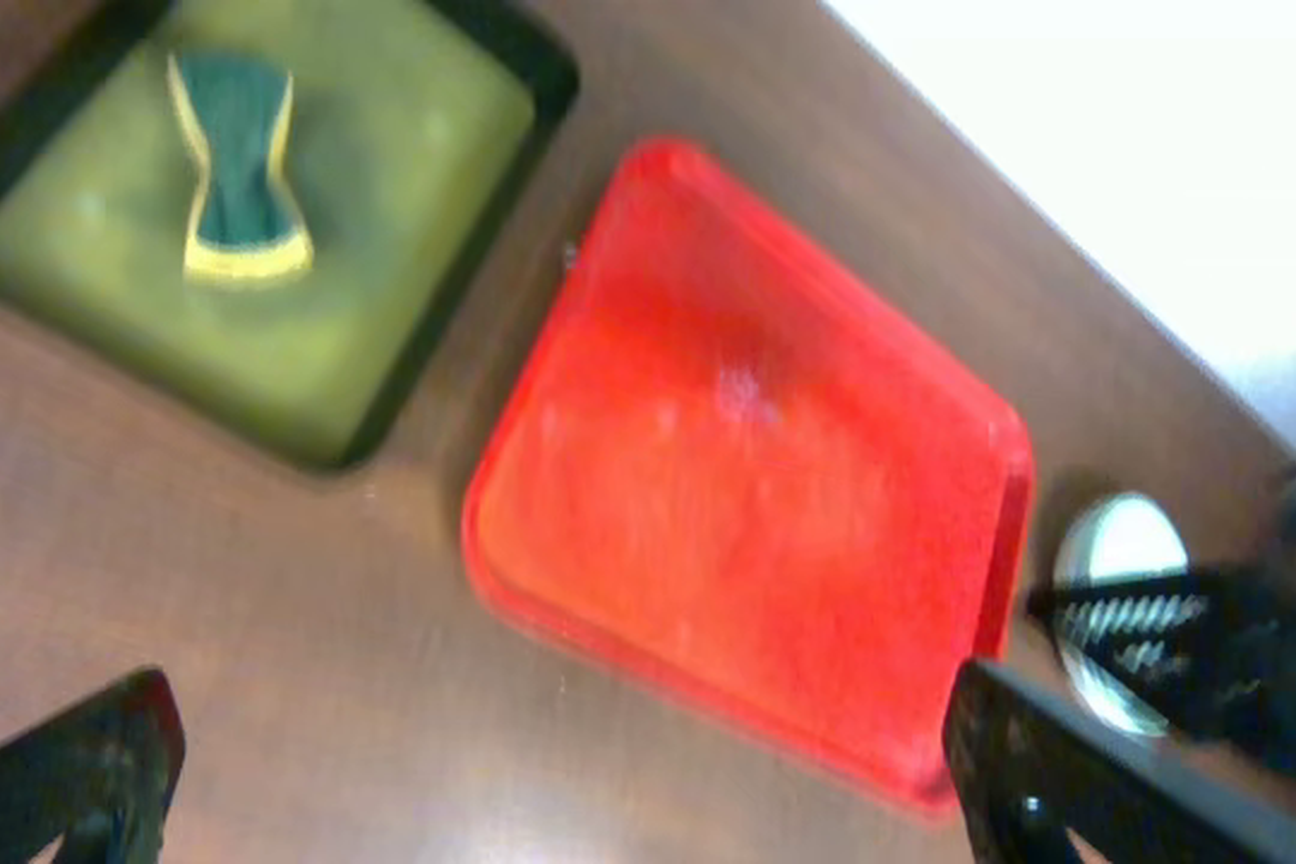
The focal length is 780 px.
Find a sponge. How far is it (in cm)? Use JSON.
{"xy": [234, 94], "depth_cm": 34.0}
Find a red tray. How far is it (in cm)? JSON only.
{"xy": [750, 495], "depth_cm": 48.3}
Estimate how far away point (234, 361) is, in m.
0.350
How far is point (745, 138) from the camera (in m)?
0.531
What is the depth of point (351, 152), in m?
0.392
